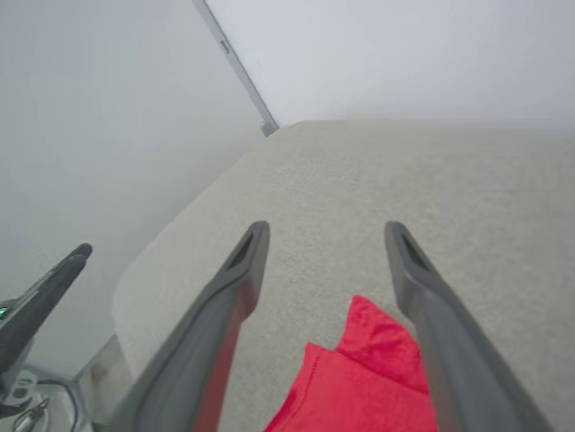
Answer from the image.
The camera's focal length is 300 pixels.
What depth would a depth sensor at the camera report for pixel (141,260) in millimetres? 545 millimetres
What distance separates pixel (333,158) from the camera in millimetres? 454 millimetres
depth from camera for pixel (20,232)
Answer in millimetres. 735 millimetres
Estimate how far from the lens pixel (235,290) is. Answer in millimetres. 82 millimetres
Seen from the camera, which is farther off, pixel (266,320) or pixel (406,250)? Pixel (266,320)
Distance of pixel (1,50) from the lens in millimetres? 640 millimetres
